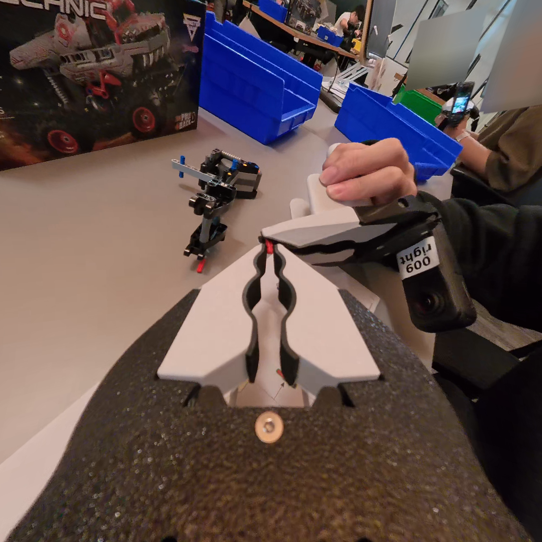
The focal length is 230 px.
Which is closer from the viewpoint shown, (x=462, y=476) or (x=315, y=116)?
(x=462, y=476)

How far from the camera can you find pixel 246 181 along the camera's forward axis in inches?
11.19

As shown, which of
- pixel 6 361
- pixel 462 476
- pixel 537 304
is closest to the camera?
pixel 462 476

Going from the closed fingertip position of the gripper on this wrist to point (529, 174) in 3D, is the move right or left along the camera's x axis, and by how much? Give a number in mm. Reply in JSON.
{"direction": "right", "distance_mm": 809}

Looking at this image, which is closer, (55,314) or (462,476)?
(462,476)

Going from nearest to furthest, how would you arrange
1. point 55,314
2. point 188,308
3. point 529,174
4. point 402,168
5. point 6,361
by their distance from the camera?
point 188,308 < point 6,361 < point 55,314 < point 402,168 < point 529,174

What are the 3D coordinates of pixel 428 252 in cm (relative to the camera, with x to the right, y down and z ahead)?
(14.2, -1.7, 20.6)

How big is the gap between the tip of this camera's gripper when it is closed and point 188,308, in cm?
7.9

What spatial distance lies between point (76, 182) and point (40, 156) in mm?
40

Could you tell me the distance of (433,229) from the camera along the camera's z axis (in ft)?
0.682

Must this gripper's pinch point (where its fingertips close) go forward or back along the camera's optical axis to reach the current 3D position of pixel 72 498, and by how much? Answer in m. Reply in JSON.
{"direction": "back", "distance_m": 0.110}

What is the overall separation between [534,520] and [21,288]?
0.376 metres

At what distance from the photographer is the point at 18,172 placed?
8.31 inches

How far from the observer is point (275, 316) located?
8.19 inches

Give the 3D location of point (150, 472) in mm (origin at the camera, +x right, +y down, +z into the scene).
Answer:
(-23, 38, 43)

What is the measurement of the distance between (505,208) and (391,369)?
34.8 cm

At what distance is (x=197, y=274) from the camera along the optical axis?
0.211 metres

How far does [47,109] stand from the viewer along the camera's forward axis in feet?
0.678

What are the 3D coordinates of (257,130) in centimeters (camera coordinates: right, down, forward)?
(-2.5, -25.3, 40.9)

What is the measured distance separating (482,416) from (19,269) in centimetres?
42.0

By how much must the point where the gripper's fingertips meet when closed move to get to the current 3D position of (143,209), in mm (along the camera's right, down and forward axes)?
(-133, -50, 83)

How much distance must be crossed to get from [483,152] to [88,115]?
1076 millimetres

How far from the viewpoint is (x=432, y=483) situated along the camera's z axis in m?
0.042

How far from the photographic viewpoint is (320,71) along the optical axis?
3321mm

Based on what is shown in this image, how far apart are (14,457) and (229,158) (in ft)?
0.986

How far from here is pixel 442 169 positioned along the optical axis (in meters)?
0.590

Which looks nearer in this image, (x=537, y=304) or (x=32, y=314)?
(x=32, y=314)
